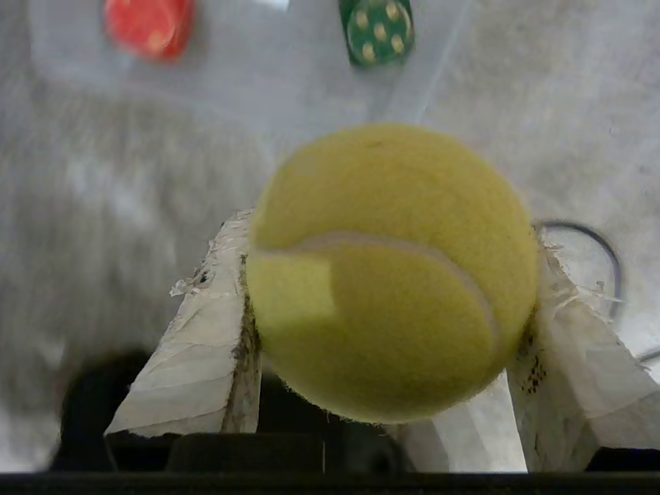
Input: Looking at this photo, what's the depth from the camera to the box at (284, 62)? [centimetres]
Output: about 37.6 centimeters
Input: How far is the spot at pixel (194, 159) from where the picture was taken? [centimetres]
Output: about 41.9 centimeters
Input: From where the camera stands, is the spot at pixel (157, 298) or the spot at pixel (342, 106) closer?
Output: the spot at pixel (342, 106)
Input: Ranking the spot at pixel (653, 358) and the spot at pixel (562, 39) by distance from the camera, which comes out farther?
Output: the spot at pixel (653, 358)
